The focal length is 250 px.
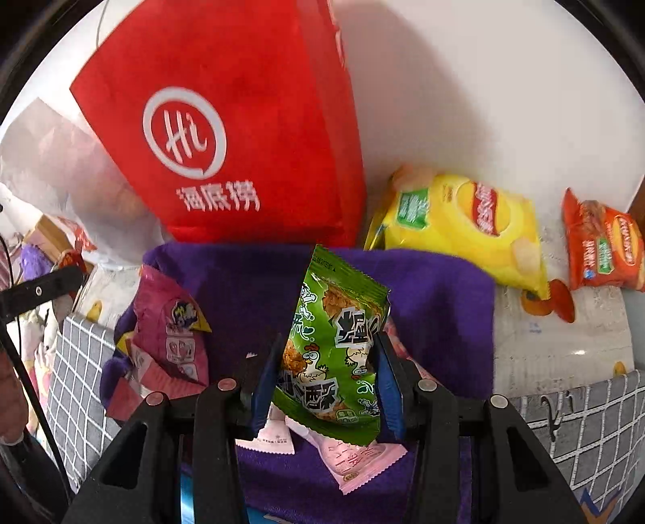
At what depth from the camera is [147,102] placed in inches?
4.39

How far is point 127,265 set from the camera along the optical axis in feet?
0.950

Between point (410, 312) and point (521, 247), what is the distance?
0.417 ft

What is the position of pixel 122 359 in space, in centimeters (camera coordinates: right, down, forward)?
(-20.6, 8.6, 17.5)

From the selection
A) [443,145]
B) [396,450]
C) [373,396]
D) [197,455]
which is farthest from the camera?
[443,145]

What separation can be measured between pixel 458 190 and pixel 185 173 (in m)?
0.250

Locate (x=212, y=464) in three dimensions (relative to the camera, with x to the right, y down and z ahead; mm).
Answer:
(-29, 47, 43)

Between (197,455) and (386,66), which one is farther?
(386,66)

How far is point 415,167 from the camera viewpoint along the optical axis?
0.780 ft

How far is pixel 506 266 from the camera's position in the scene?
17.7 cm

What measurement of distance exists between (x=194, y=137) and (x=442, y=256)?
21.0 cm

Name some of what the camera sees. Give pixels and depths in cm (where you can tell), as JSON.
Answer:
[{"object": "magenta packet", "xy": [173, 334], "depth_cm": 16.4}, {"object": "purple cloth", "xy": [435, 306], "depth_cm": 17.6}, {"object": "cartoon chicken", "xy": [356, 358], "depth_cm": 9.3}, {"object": "orange packet", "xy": [601, 250]}, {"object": "yellow chip bag", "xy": [464, 225], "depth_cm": 19.2}]

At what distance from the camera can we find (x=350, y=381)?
0.094 meters

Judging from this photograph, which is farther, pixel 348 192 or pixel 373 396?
pixel 348 192

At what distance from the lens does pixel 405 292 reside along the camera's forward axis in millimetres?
193

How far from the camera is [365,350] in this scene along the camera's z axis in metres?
0.094

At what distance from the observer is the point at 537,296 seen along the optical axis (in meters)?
0.173

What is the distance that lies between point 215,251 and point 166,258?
0.076 metres
